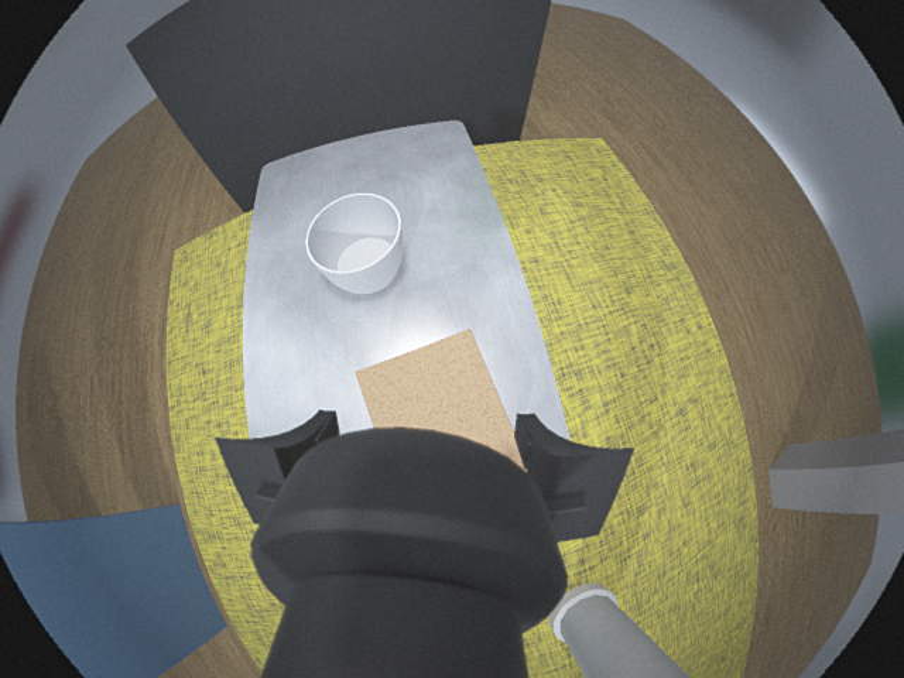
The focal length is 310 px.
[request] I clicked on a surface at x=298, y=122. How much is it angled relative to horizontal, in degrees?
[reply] 90°
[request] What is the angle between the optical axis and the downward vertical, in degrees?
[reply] 16°
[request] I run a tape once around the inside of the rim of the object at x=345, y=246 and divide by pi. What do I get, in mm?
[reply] 104 millimeters
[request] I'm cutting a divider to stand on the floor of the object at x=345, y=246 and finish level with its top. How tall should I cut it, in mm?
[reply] 76 millimeters
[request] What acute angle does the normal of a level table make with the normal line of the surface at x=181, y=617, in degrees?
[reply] 90°
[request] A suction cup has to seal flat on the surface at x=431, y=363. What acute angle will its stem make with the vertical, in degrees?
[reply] 0°
